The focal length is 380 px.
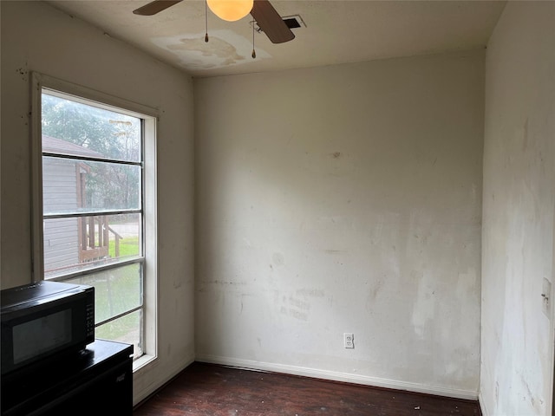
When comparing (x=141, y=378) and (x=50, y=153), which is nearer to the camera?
(x=50, y=153)

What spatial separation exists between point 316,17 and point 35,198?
1.85 m

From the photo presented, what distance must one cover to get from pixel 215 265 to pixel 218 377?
944 millimetres

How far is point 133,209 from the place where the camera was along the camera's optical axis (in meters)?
2.86

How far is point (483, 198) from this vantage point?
271cm

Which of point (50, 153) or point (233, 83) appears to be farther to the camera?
point (233, 83)

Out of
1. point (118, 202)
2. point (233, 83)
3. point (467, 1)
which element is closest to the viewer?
point (467, 1)

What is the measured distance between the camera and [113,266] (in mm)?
2652

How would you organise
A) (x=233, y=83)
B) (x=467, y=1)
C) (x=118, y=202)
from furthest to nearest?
(x=233, y=83), (x=118, y=202), (x=467, y=1)

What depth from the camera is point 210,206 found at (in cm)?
344

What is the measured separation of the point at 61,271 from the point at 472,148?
287 cm

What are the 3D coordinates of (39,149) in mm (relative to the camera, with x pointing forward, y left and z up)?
(1994, 1258, 309)

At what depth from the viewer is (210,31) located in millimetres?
2412

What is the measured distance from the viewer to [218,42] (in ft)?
8.52

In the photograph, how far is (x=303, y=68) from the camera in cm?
312

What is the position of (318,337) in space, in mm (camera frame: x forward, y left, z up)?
(3164, -346, -1088)

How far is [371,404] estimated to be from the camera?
2760 millimetres

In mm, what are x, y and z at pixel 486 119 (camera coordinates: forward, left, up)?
(2645, -1468, 623)

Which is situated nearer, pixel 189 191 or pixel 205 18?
pixel 205 18

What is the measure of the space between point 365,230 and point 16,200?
232cm

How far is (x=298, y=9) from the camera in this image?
2.12 meters

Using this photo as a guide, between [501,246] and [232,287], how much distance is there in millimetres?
2150

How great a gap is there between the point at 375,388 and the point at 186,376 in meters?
1.56
